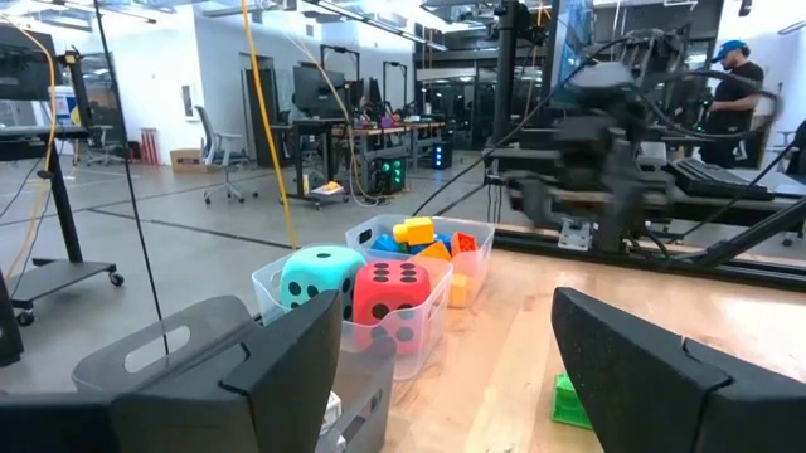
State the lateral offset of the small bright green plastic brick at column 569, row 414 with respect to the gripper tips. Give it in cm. About 13.0 cm right.
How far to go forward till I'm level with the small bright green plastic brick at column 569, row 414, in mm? Around 177 mm to go.
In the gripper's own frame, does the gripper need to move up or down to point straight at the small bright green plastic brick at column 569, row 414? Move the gripper down.
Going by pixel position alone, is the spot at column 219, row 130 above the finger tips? Yes.
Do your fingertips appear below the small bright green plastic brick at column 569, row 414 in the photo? No.
